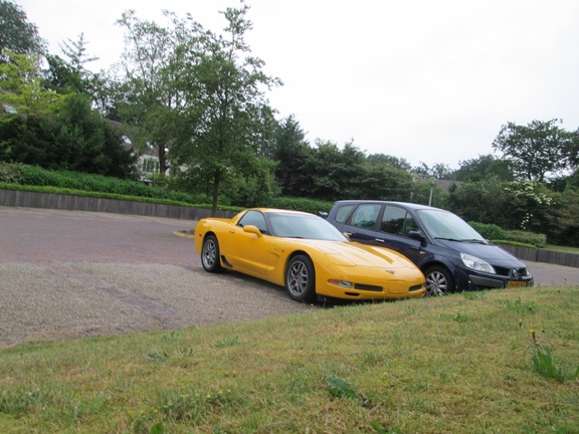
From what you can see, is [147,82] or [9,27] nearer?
[147,82]

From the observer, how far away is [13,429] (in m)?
2.26

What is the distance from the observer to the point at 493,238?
1175 inches

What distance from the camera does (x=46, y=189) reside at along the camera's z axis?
23.5m

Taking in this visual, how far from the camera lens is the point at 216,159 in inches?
717

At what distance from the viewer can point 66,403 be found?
2516 millimetres

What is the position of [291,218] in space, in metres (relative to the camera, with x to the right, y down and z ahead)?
(0.03, 0.03, 8.79)

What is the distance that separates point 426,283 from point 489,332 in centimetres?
468

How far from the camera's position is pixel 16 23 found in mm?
55413

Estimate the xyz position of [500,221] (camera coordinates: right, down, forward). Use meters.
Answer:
(15.14, 0.32, 34.94)

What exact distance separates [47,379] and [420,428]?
228cm

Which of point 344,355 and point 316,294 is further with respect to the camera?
point 316,294

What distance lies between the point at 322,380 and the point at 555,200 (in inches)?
1442

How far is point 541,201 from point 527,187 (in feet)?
5.29

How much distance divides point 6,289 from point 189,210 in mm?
22458

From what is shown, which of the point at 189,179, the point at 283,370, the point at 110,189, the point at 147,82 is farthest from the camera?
the point at 147,82

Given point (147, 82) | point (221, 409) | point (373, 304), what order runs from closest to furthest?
point (221, 409), point (373, 304), point (147, 82)

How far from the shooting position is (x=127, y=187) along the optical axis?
2984 centimetres

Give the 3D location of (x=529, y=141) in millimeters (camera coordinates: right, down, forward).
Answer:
(32933, -10428, 66727)

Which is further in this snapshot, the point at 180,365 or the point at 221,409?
the point at 180,365

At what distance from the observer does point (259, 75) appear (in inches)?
734

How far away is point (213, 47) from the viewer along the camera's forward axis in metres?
18.8

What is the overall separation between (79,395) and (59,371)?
2.50ft
